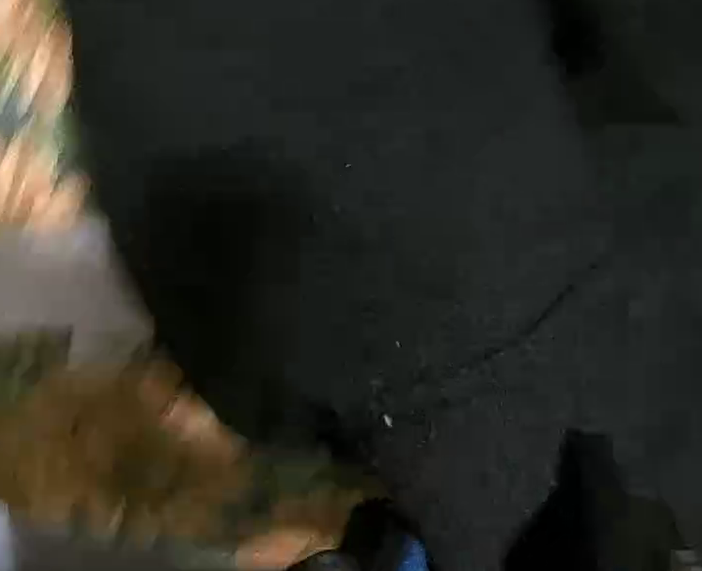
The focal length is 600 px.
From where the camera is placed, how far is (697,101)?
0.508 feet

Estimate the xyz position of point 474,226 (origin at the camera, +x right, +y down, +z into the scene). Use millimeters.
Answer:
(29, -14, 139)

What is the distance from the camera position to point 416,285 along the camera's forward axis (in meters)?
0.14

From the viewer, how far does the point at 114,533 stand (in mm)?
182

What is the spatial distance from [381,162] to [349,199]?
12 millimetres

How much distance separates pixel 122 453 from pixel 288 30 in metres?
0.13

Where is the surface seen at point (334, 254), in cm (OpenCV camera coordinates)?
(-0.4, -0.7, 13.9)

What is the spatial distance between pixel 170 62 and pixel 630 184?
133 mm

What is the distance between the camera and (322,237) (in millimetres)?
140

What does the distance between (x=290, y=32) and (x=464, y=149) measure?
0.192 feet

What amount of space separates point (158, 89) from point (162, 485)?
11.6 cm

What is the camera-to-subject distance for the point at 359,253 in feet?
0.45

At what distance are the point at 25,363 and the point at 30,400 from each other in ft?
0.04

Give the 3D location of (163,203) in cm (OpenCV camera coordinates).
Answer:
(-5.1, -2.1, 15.5)

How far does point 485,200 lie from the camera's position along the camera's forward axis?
0.460 ft

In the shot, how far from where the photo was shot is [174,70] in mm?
155

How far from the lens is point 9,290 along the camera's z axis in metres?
0.17

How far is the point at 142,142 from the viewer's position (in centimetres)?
15.8
